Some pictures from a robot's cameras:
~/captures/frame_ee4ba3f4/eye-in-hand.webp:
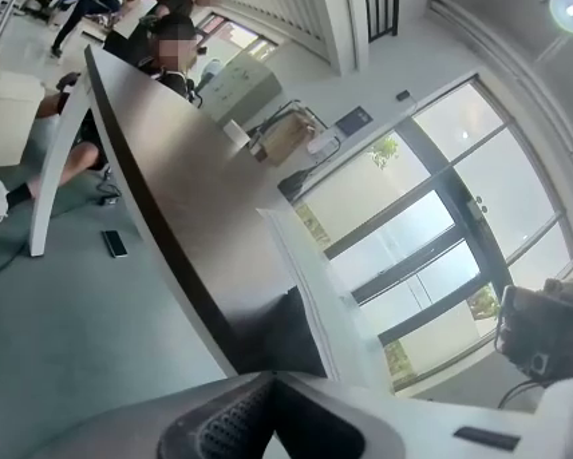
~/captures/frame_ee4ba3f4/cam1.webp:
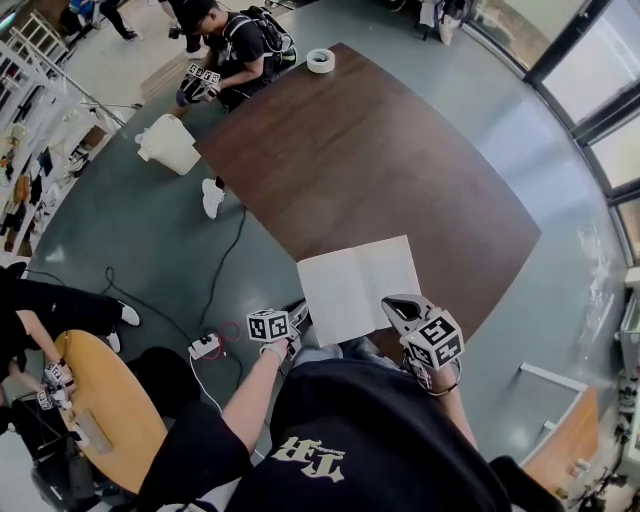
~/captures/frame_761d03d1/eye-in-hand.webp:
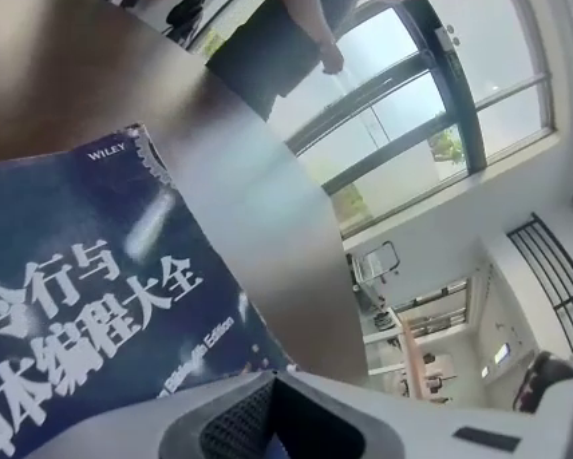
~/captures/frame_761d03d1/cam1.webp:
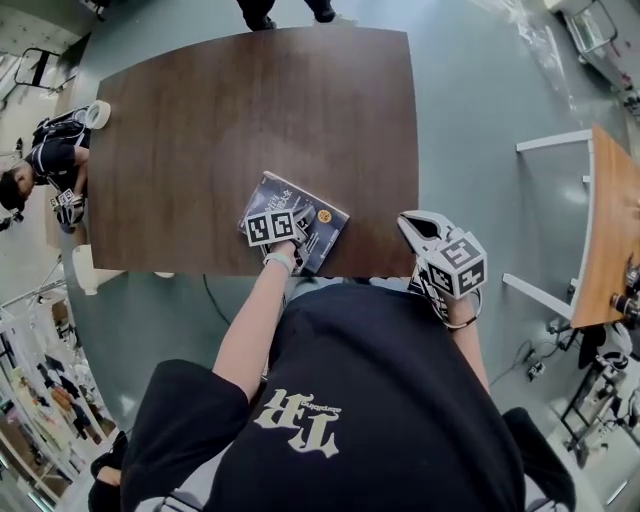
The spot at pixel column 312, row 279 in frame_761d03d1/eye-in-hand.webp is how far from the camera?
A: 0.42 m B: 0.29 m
B
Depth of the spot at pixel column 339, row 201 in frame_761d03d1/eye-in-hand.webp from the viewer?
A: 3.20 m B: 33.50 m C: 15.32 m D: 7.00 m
A
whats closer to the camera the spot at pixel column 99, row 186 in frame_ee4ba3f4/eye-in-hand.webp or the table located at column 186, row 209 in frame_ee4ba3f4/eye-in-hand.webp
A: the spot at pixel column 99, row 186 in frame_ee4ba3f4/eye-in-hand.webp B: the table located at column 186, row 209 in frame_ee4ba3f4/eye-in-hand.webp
B
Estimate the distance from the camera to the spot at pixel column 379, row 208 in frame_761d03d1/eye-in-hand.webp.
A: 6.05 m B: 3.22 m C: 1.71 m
B
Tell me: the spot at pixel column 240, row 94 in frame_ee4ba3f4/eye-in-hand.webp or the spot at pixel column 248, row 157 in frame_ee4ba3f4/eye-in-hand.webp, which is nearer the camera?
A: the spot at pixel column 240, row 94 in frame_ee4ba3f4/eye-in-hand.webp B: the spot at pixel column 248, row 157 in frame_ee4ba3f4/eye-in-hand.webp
B
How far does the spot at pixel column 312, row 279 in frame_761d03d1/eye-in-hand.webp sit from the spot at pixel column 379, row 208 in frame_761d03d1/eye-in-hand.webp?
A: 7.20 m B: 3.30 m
B
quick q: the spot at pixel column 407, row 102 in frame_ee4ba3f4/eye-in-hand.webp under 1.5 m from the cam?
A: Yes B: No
B
